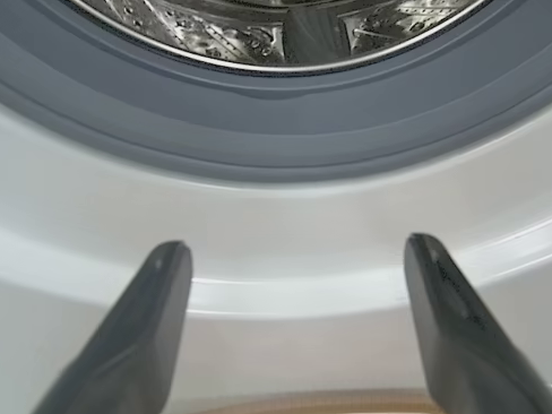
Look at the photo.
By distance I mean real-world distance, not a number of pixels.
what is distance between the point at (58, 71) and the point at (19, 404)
approx. 232 mm
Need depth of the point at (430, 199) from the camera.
approx. 250 mm
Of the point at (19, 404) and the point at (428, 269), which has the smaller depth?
the point at (428, 269)
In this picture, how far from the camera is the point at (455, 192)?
approx. 248 mm
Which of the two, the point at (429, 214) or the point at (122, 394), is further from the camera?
the point at (429, 214)
